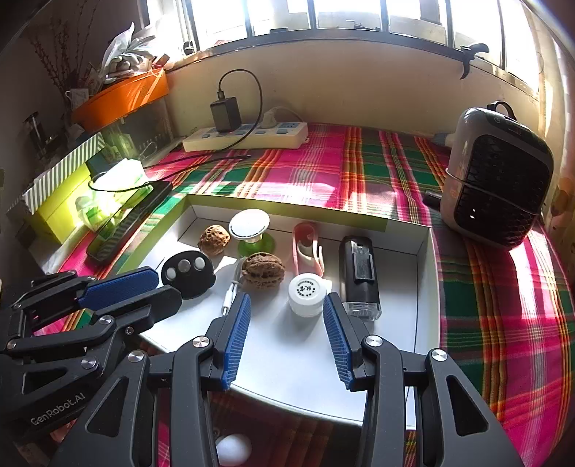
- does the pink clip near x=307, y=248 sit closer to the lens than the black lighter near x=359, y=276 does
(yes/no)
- no
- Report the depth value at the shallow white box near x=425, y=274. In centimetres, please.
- ~14.3 cm
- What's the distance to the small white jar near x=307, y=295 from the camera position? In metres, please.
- ~0.145 m
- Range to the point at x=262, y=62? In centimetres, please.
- ~37.1 cm
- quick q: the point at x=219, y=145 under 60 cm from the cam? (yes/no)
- yes
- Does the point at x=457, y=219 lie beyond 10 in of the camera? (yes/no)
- no
